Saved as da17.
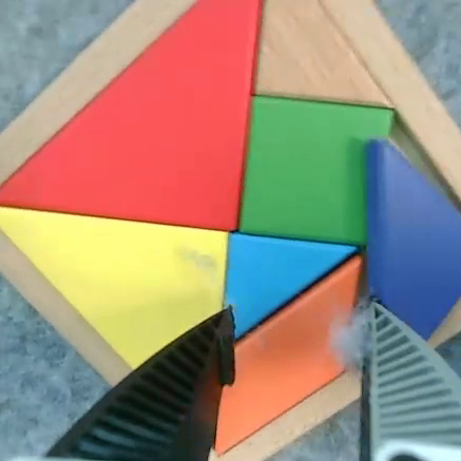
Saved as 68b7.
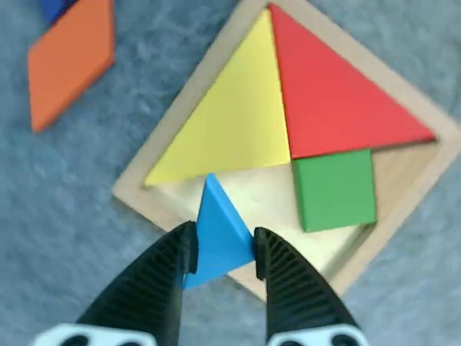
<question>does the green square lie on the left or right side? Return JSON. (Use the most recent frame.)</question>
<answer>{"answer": "right"}</answer>
